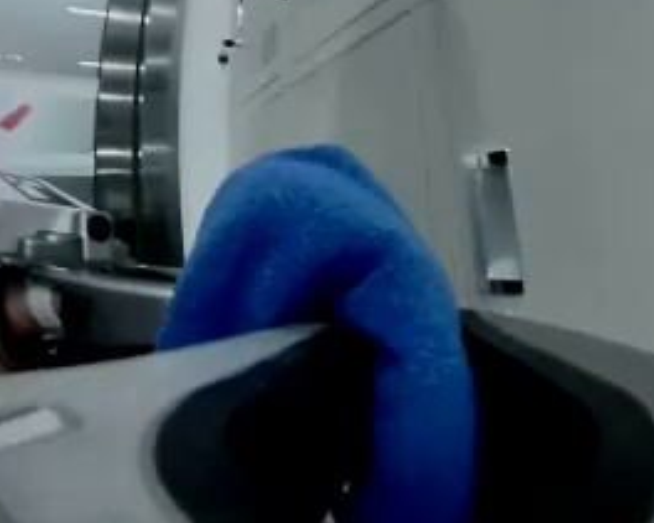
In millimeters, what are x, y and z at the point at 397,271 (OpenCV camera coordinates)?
(17, 3, 91)

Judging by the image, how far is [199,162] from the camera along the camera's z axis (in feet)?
2.620

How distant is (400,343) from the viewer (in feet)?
0.303

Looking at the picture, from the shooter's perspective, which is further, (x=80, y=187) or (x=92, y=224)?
(x=80, y=187)

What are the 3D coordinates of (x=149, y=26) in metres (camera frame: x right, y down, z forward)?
(-0.426, -0.484, 0.713)

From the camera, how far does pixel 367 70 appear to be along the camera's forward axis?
35.4 centimetres

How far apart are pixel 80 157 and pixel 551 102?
1.005 meters

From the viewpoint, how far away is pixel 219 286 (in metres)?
0.103

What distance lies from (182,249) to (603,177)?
77.5cm

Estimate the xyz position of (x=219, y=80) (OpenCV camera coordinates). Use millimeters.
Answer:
(-258, -385, 778)

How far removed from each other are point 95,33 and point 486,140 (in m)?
1.032

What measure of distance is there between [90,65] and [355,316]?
3.480 ft

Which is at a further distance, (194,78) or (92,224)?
(194,78)

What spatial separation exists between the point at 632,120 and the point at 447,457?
0.199 m

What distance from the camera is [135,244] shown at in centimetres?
85.7

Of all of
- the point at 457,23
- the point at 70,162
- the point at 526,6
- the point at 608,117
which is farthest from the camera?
the point at 70,162

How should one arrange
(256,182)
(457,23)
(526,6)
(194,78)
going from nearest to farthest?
(256,182) < (526,6) < (457,23) < (194,78)

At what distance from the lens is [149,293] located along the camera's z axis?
0.180 m

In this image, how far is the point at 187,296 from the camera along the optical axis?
10.8 centimetres

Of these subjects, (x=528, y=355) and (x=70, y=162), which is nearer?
(x=528, y=355)

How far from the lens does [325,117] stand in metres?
0.438

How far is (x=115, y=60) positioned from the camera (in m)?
0.817

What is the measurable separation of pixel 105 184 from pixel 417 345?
96.2 centimetres
